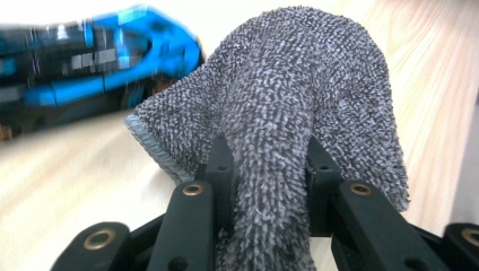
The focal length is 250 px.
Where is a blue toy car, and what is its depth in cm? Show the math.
Pixel: (84, 68)
Edges: (90, 20), (104, 112)
Apparent size = sqrt((104 - 90)**2 + (112 - 20)**2) = 93 px
Actual size ~ 5.4 cm
Distance = focal length * actual size / apparent size = 250 * 5.4 / 93 = 14.5 cm
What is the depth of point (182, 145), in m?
0.107
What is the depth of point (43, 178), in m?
0.133
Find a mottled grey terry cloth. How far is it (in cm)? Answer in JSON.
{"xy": [289, 84], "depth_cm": 9.1}
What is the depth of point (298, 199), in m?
0.071
